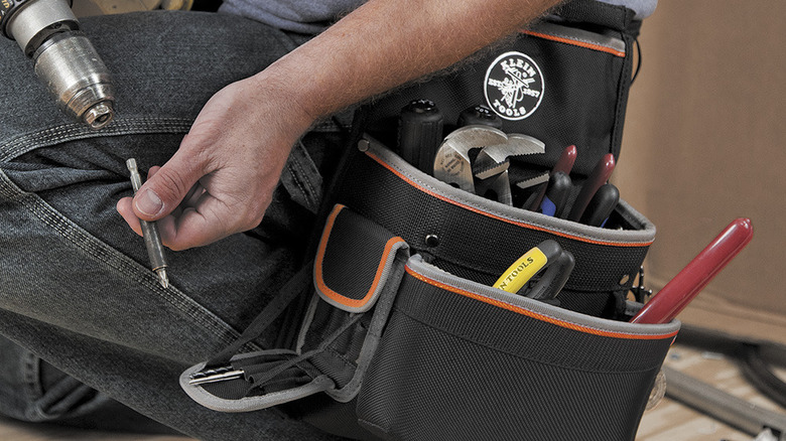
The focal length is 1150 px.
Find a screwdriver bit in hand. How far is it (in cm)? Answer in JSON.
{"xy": [150, 233], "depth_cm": 77.3}
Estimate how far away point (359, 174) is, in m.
0.891
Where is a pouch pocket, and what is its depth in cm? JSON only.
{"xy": [493, 230], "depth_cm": 84.1}
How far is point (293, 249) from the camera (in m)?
0.948
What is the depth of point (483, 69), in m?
0.909
